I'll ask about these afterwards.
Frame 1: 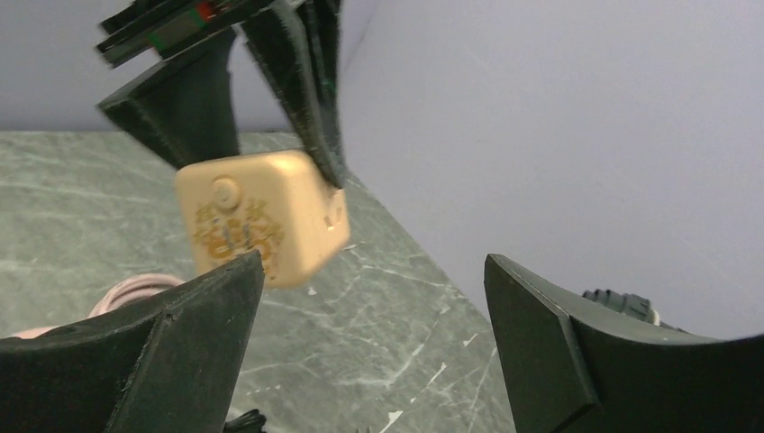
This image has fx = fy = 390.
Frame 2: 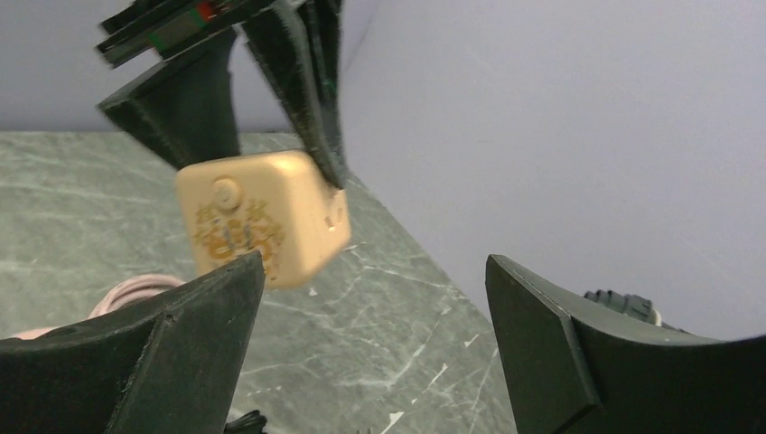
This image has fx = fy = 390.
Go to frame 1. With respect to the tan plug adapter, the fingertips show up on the right side of the frame.
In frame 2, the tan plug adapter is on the left.
